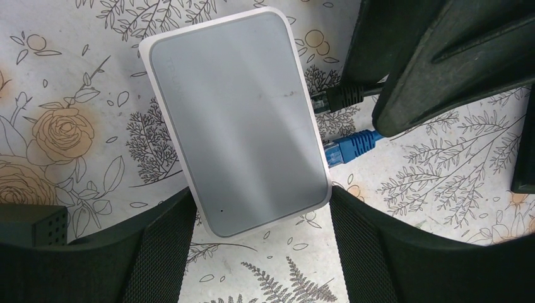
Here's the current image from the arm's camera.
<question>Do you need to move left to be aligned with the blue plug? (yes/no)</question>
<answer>No</answer>
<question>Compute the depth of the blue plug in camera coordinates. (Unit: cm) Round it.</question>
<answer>15</answer>
